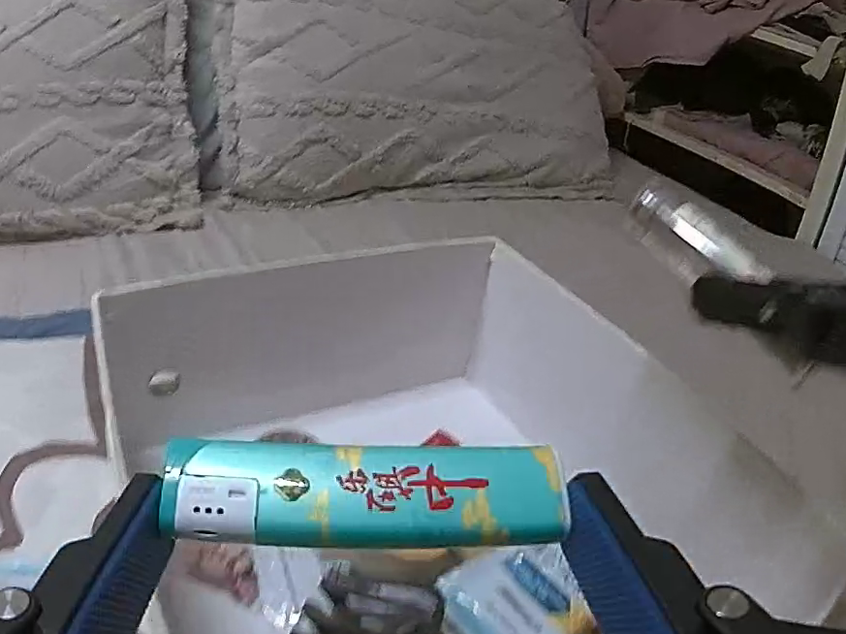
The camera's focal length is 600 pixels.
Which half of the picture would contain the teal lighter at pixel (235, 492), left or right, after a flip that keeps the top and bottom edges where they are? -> Right
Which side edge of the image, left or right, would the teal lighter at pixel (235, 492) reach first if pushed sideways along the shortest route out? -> Left
